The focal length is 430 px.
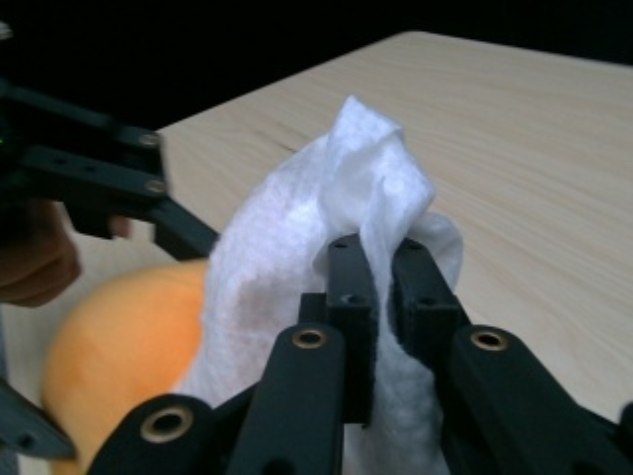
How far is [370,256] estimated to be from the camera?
0.091 metres

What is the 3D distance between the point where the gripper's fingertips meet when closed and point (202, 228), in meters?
0.073

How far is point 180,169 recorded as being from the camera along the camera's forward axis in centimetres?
42.6

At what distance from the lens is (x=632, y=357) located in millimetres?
197

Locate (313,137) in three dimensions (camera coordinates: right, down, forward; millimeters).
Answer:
(-3, -99, 427)

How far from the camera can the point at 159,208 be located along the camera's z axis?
15.9 cm

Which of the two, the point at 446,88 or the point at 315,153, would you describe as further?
the point at 446,88

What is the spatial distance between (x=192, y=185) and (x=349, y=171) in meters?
0.313

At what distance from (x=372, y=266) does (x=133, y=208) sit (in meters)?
0.107

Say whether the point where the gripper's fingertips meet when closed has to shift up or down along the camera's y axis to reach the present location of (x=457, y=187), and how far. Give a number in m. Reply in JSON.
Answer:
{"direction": "up", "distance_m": 0.047}

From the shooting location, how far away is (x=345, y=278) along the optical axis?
3.25 inches

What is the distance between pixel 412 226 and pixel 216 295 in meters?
0.050

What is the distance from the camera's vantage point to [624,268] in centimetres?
23.8

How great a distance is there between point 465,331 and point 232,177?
346 mm

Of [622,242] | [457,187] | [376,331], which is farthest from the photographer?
[457,187]

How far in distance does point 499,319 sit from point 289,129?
0.994ft

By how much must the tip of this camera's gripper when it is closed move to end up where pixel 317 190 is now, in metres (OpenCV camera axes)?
(-0.012, -0.021, 0.006)

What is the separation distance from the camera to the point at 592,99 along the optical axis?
0.395 metres

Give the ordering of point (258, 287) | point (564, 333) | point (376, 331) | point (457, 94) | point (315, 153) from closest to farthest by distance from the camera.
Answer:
point (376, 331)
point (258, 287)
point (315, 153)
point (564, 333)
point (457, 94)

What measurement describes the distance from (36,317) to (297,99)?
1.154 feet

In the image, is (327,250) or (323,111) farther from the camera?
(323,111)

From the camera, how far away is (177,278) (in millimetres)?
133

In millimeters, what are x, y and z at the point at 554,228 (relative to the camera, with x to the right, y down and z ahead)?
(154, -6, 272)

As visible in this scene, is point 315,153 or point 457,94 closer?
point 315,153

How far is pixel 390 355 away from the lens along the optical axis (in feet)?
0.253

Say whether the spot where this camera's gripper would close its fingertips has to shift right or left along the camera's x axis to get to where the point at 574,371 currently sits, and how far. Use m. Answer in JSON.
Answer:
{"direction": "right", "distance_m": 0.109}

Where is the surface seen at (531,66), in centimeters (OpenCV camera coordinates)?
(24.3, -19.4, 47.7)
